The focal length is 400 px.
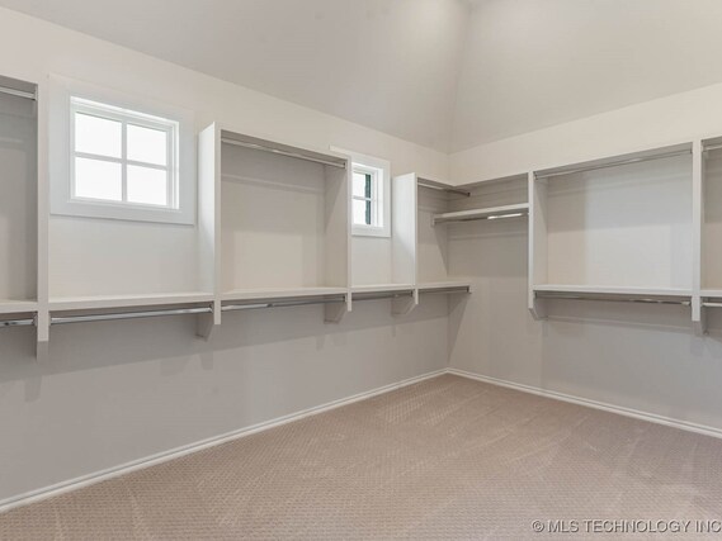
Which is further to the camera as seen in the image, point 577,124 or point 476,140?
point 476,140

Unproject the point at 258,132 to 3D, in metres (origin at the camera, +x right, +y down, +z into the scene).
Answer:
(-0.69, -0.93, 2.71)

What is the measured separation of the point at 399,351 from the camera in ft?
12.5

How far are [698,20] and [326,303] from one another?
10.1 feet

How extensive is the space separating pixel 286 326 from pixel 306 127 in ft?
4.97

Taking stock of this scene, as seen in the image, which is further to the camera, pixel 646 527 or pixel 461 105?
pixel 461 105

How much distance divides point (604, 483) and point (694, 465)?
0.65 meters

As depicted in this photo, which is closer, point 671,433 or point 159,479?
point 159,479

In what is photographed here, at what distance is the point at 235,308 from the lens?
2.46 meters

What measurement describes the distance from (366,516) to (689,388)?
2.53 m

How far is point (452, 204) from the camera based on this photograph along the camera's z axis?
431cm

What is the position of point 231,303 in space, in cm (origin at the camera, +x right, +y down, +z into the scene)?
(-85, 22, 262)

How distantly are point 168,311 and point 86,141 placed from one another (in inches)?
39.8

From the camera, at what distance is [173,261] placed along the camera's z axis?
2.40 meters

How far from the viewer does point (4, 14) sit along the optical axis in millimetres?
1874

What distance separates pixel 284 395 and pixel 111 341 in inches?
48.4

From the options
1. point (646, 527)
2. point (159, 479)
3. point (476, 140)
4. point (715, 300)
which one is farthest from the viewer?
point (476, 140)

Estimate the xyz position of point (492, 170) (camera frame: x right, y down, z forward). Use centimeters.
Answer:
(129, -98, 397)

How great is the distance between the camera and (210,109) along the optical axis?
8.39 ft

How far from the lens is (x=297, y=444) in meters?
2.58

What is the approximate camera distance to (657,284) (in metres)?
3.00

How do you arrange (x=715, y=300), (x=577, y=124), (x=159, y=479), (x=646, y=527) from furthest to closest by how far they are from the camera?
(x=577, y=124)
(x=715, y=300)
(x=159, y=479)
(x=646, y=527)

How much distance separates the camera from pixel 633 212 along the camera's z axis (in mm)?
3101
